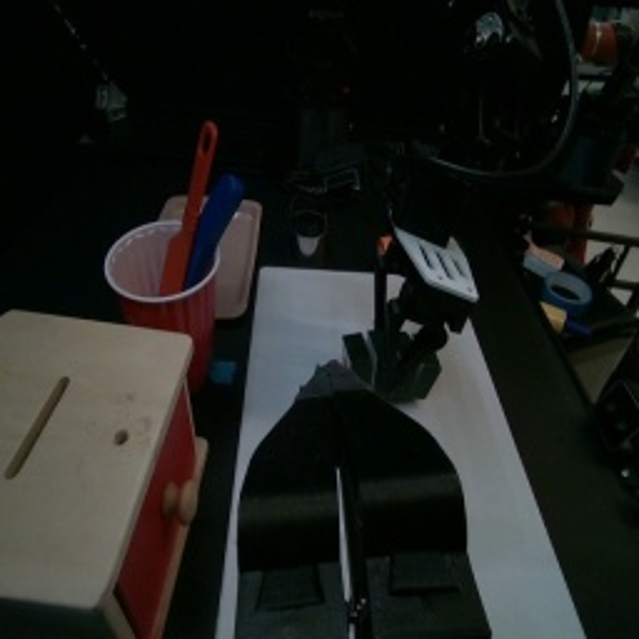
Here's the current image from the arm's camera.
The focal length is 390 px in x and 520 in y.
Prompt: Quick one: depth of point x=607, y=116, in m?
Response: 0.738 m.

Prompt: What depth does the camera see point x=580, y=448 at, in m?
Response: 0.393 m.

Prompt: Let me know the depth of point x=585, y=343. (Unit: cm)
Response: 78.9 cm.

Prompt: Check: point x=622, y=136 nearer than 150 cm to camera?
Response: Yes.

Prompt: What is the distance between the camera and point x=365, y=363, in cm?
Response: 37.9 cm.

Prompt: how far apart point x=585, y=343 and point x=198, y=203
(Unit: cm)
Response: 79.5 cm.

